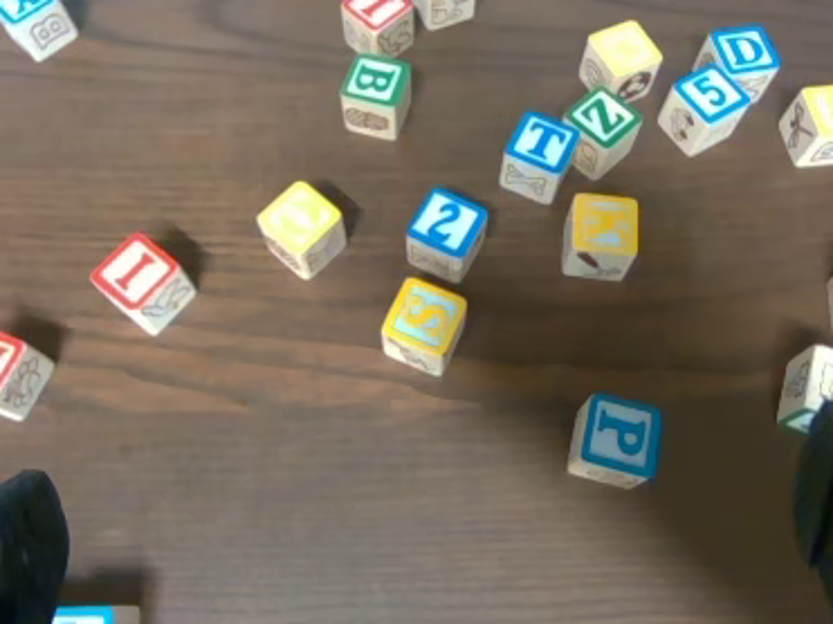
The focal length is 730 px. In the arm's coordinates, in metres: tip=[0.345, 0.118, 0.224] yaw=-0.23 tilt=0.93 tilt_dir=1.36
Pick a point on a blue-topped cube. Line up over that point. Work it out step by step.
Blue-topped cube: at (618, 423)
Going straight down, the gripper lands at: (428, 616)
Gap right in the image ≈ 0.078 m
Gap up in the image ≈ 0.072 m
Image right, in the arm's axes = (cos(yaw), sin(yaw)) = (cos(-0.23), sin(-0.23)) = (0.974, -0.228)
Image up, in the arm's axes = (-sin(yaw), cos(yaw)) = (0.228, 0.974)
Move = gap right × image right + gap up × image up = 0.078 × (0.974, -0.228) + 0.072 × (0.228, 0.974) = (0.092, 0.052) m
Target = tip + move = (0.345, 0.118) + (0.092, 0.052) = (0.437, 0.170) m
Length of the move = √(0.092² + 0.052²) = 0.106 m
Lined up before moving (within 0.02 m)? 0.106 ≥ 0.02, so no
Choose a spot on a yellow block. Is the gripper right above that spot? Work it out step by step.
Yellow block: at (299, 218)
Going straight down, the gripper lands at: (428, 616)
Gap right in the image ≈ -0.062 m
Gap up in the image ≈ 0.166 m
Image right, in the arm's axes = (cos(yaw), sin(yaw)) = (cos(-0.23), sin(-0.23)) = (0.974, -0.228)
Image up, in the arm's axes = (-sin(yaw), cos(yaw)) = (0.228, 0.974)
Move = gap right × image right + gap up × image up = -0.062 × (0.974, -0.228) + 0.166 × (0.228, 0.974) = (-0.023, 0.176) m
Target = tip + move = (0.345, 0.118) + (-0.023, 0.176) = (0.322, 0.294) m
Length of the move = √((-0.023)² + 0.176²) = 0.177 m
Lined up (within 0.02 m)? 0.177 ≥ 0.02, so no
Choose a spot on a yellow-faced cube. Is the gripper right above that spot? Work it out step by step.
Yellow-faced cube: at (827, 122)
Going straight down, the gripper lands at: (428, 616)
Gap right in the image ≈ 0.201 m
Gap up in the image ≈ 0.227 m
Image right, in the arm's axes = (cos(yaw), sin(yaw)) = (cos(-0.23), sin(-0.23)) = (0.974, -0.228)
Image up, in the arm's axes = (-sin(yaw), cos(yaw)) = (0.228, 0.974)
Move = gap right × image right + gap up × image up = 0.201 × (0.974, -0.228) + 0.227 × (0.228, 0.974) = (0.248, 0.175) m
Target = tip + move = (0.345, 0.118) + (0.248, 0.175) = (0.593, 0.293) m
Length of the move = √(0.248² + 0.175²) = 0.304 m
Lined up (within 0.02 m)? 0.304 ≥ 0.02, so no
